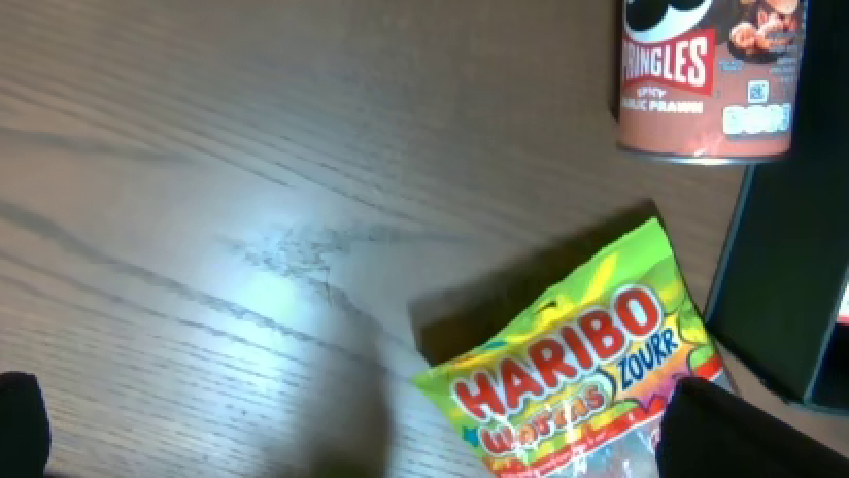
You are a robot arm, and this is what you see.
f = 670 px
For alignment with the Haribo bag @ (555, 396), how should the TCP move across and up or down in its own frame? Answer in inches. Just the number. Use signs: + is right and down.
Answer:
(4.0, 6.6)
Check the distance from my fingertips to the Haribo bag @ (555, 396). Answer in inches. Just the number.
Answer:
10.3
